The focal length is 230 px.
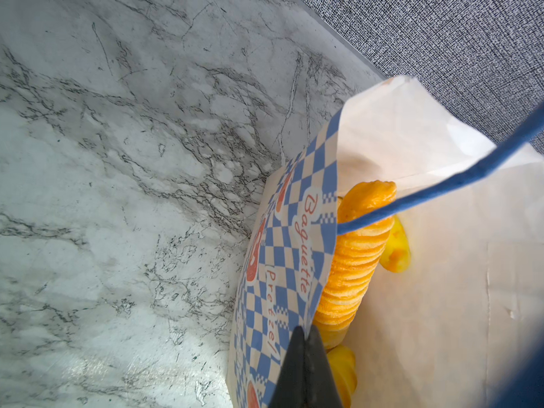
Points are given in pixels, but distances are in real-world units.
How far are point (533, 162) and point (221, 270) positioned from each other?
329 millimetres

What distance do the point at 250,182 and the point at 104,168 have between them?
172mm

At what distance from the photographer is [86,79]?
29.5 cm

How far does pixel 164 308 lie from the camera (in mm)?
297

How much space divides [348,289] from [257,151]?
23.5 cm

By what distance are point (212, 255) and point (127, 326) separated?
115 mm

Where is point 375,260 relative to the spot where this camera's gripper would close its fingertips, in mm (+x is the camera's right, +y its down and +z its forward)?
(80, -6, 97)

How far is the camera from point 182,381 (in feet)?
0.97

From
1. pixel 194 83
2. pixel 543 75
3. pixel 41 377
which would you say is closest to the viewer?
pixel 41 377

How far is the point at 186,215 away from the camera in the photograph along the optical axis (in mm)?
315

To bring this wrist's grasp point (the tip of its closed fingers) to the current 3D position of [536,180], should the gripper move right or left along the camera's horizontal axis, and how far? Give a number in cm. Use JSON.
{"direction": "right", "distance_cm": 16.8}

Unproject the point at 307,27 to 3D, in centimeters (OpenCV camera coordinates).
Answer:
(6.7, -29.8, 41.2)

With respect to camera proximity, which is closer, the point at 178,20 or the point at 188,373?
the point at 188,373

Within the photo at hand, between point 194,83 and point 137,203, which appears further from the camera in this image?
point 194,83

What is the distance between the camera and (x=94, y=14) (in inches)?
11.90

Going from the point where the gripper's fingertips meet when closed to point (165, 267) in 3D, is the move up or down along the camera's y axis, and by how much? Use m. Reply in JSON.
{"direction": "down", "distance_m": 0.022}

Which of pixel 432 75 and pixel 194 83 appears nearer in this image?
pixel 194 83

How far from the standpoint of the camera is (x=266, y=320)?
0.13 metres

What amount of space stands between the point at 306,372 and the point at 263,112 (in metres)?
0.35

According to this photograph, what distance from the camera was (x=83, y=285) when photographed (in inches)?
10.85

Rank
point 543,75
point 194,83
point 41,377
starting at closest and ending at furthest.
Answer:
point 41,377, point 194,83, point 543,75

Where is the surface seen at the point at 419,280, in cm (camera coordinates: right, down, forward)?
(15.3, 7.4, 21.8)

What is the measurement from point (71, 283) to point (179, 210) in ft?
0.41

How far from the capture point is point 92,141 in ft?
0.95

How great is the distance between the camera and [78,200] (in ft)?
0.92

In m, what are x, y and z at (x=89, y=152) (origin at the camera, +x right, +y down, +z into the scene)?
(-0.204, -0.054, 0.289)

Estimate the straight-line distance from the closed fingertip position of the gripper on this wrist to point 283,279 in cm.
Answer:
2.6
